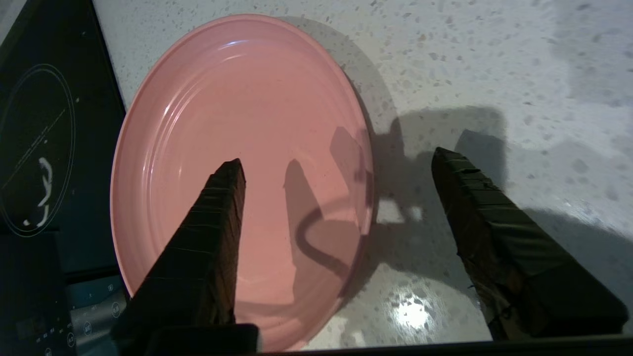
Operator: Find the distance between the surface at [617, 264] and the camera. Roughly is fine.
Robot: 12 cm
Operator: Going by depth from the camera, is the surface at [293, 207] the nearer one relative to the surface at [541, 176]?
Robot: no
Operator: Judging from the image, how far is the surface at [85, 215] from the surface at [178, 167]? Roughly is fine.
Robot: 12 cm
